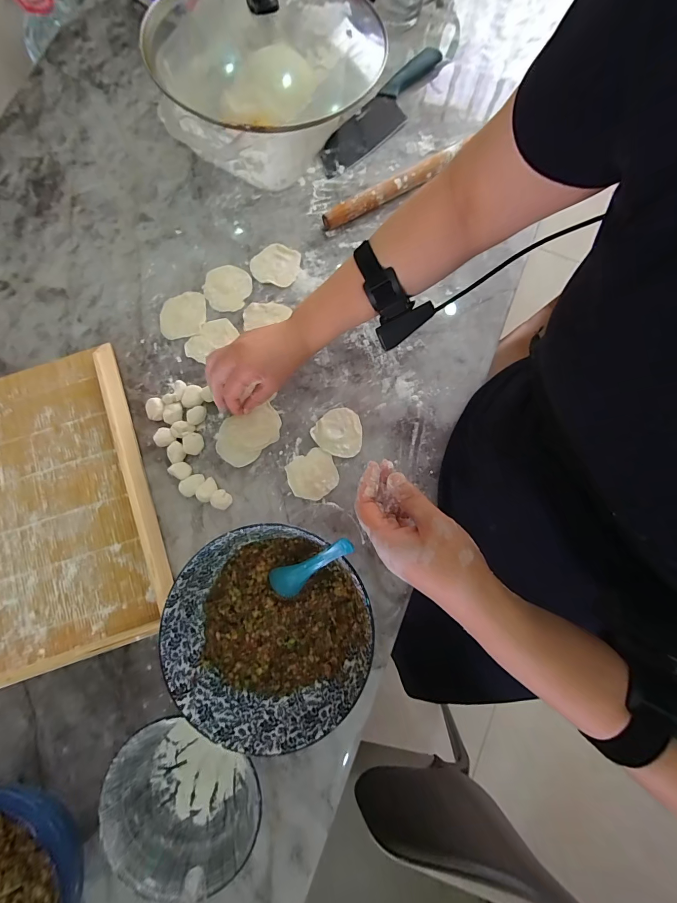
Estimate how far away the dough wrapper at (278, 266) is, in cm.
53.5
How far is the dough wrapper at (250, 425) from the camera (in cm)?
48.8
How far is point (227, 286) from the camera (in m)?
0.526
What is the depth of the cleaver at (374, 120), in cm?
58.1
